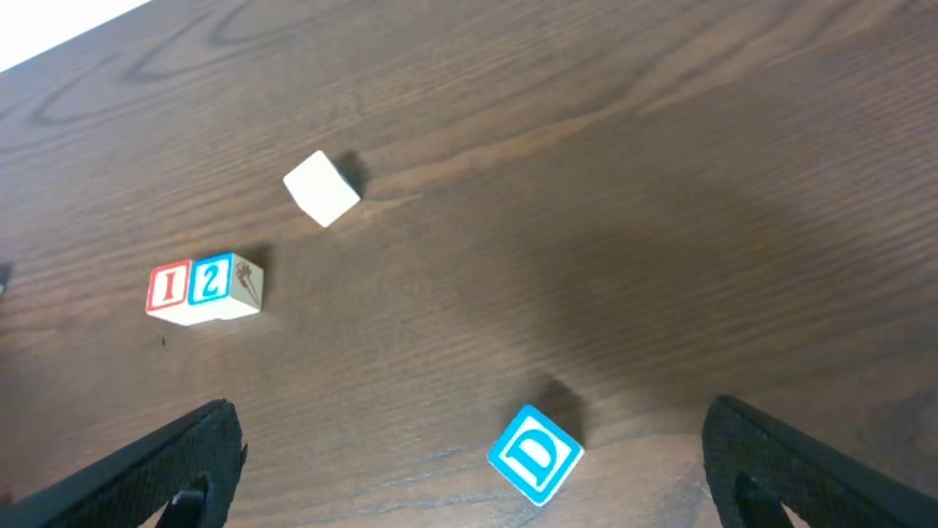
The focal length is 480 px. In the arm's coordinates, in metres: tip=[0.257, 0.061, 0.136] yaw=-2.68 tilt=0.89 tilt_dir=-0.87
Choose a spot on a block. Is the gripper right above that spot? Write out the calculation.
Block: at (535, 453)
Spot straight below the gripper: (545, 457)
Offset right in the picture ≈ -0.004 m
Offset up in the picture ≈ 0.001 m
Picture right, in the arm's axes = (cos(yaw), sin(yaw)) = (cos(-2.68), sin(-2.68)) = (-0.895, -0.445)
Picture up, in the arm's axes = (-sin(yaw), cos(yaw)) = (0.445, -0.895)
Move = offset right × picture right + offset up × picture up = -0.004 × (-0.895, -0.445) + 0.001 × (0.445, -0.895) = (0.004, 0.001) m
New position = tip + move = (0.257, 0.061) + (0.004, 0.001) = (0.261, 0.062) m
Distance to move = √(0.004² + 0.001²) = 0.004 m
Lined up (within 0.02 m)? 0.004 < 0.02, so yes
